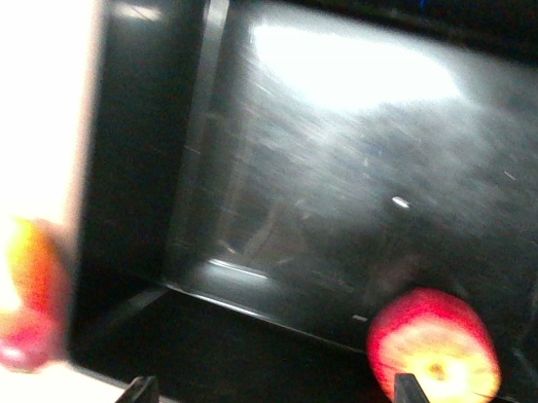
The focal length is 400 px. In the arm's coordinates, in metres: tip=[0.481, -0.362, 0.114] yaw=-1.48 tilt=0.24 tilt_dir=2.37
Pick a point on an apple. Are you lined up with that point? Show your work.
Apple: at (23, 287)
Spot straight below the gripper: (320, 278)
Gap right in the picture ≈ -0.215 m
Gap up in the picture ≈ -0.005 m
Picture right, in the arm's axes = (cos(yaw), sin(yaw)) = (cos(-1.48), sin(-1.48)) = (0.091, -0.996)
Picture up, in the arm's axes = (-sin(yaw), cos(yaw)) = (0.996, 0.091)
Move = gap right × picture right + gap up × picture up = -0.215 × (0.091, -0.996) + (-0.005) × (0.996, 0.091) = (-0.025, 0.214) m
Target = tip + move = (0.481, -0.362) + (-0.025, 0.214) = (0.456, -0.148) m
Distance to move = √((-0.025)² + 0.214²) = 0.215 m
Lined up (within 0.02 m)? 0.215 ≥ 0.02, so no
